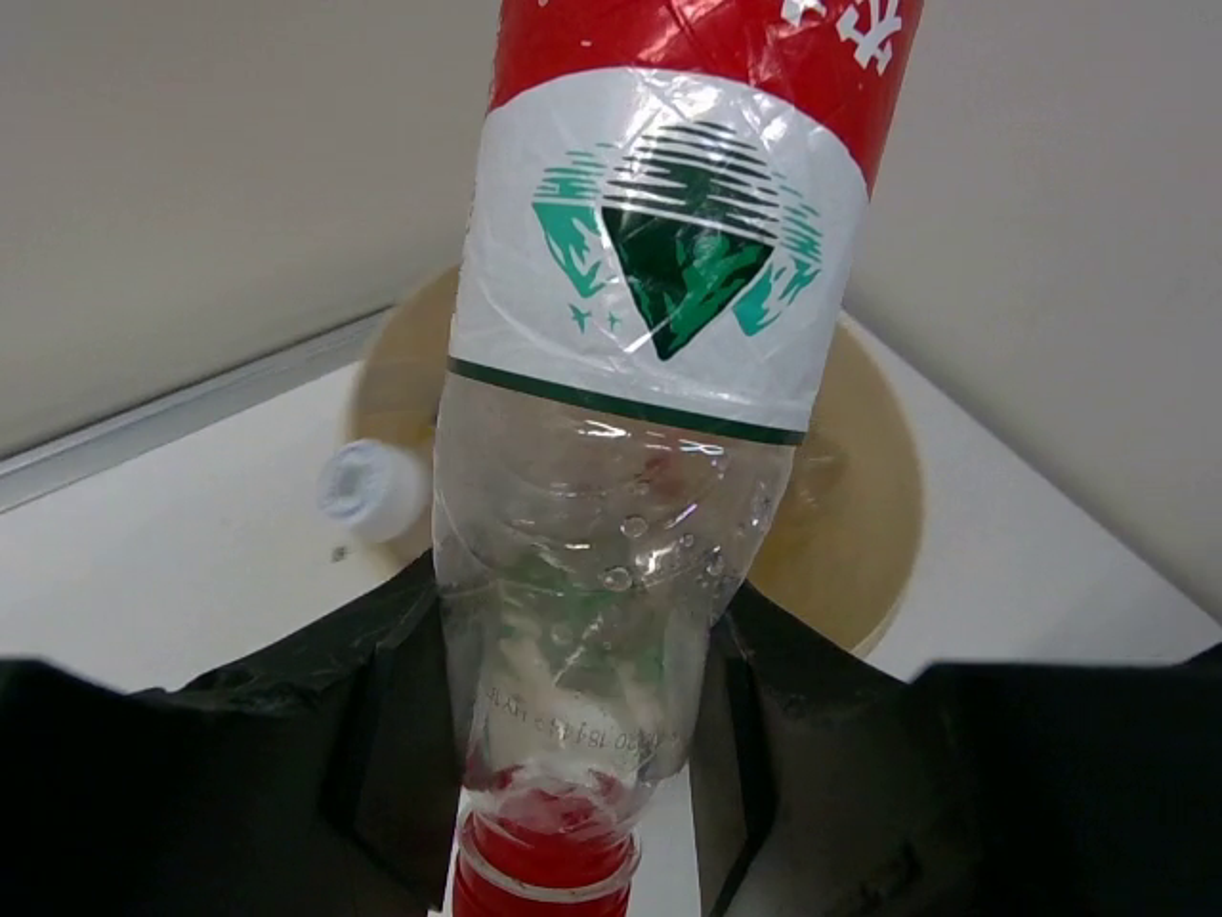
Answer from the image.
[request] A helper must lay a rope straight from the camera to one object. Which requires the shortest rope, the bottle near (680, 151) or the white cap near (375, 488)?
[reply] the bottle
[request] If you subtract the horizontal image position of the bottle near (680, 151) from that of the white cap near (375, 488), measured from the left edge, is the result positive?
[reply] no
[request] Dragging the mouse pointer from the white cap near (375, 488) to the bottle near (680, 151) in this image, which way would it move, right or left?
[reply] right
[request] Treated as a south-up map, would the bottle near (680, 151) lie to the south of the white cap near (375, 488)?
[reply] yes
